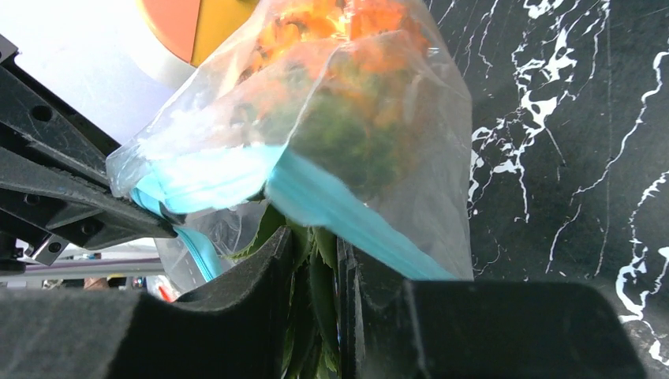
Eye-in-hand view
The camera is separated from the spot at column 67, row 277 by 719 millimetres.
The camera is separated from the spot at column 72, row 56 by 596 millimetres.
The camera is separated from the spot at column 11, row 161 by 149 millimetres.
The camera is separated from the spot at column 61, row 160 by 156 millimetres.
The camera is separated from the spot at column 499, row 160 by 284 millimetres.
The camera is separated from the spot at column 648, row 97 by 213 millimetres.
